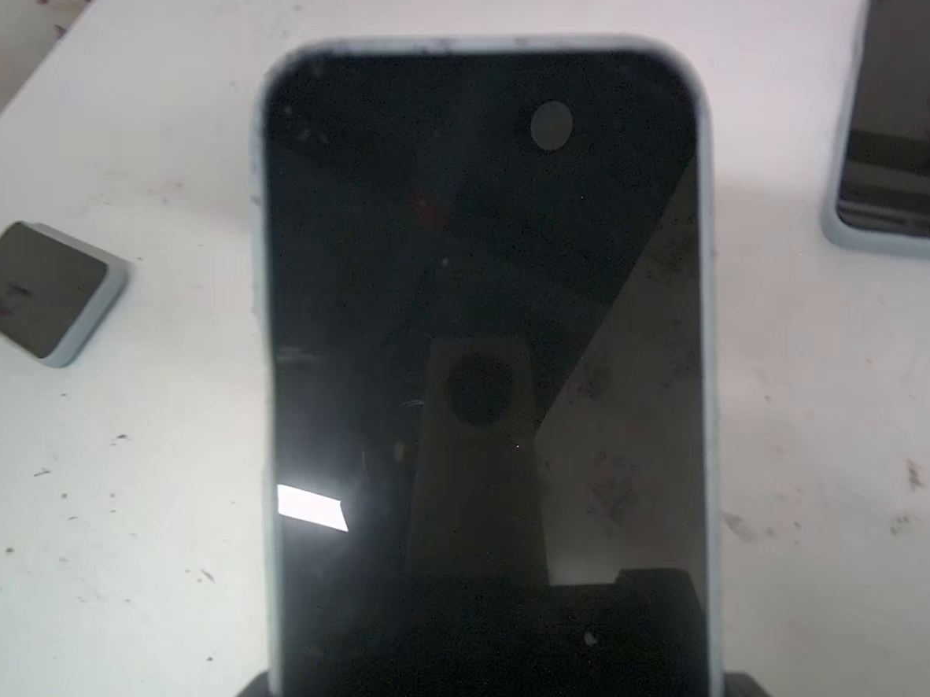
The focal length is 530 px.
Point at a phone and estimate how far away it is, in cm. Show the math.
Location: (484, 222)
Opposite edges: (271, 462), (709, 452)
Apparent span = √((709 - 271)² + (462 - 452)²) = 438 px
Real span ≈ 7.0 cm
Depth = focal length · real span / apparent span = 530 · 7.0 / 438 = 8.5 cm
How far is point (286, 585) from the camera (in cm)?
8.4
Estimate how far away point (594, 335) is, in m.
0.09
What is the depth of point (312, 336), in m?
0.08
